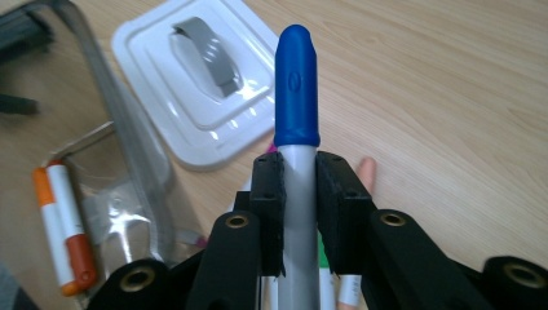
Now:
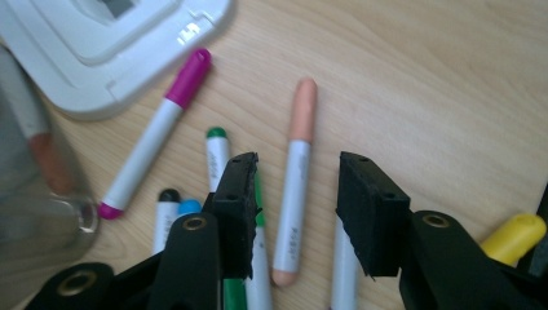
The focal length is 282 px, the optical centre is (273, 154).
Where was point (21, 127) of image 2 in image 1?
[156, 173]
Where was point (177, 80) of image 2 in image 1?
[270, 147]
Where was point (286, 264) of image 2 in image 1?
[349, 298]
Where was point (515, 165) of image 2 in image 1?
[533, 241]
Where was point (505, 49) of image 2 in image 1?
[525, 146]
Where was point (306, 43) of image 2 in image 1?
[367, 127]
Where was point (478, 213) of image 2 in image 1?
hidden
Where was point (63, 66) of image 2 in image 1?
[185, 129]
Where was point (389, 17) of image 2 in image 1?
[432, 113]
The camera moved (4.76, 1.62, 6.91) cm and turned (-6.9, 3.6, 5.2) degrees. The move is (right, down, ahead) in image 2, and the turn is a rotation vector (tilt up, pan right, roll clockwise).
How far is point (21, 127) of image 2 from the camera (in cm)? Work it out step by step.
Same point in image 1: (156, 173)
Lens distortion: small
Without the rotation = (156, 173) rotated by (6.9, -3.6, -5.2) degrees = (136, 151)
Shift in x = 136 - 21 = 115 px
Pixels from centre = 136 - 273 = -137 px
Depth = (focal length * move right - pixels from centre * move ahead) / shift = (282 * 4.76 - (-137) * 6.91) / 115 = (1342.32 - (-946.67)) / 115 = 2288.99 / 115 = 19.9 cm
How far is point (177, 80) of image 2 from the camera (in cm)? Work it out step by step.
Same point in image 1: (270, 147)
Lens distortion: small
Without the rotation = (270, 147) rotated by (6.9, -3.6, -5.2) degrees = (250, 114)
Shift in x = 250 - 177 = 73 px
Pixels from centre = 250 - 273 = -23 px
Depth = (focal length * move right - pixels from centre * move ahead) / shift = (282 * 4.76 - (-23) * 6.91) / 73 = (1342.32 - (-158.93)) / 73 = 1501.25 / 73 = 20.6 cm
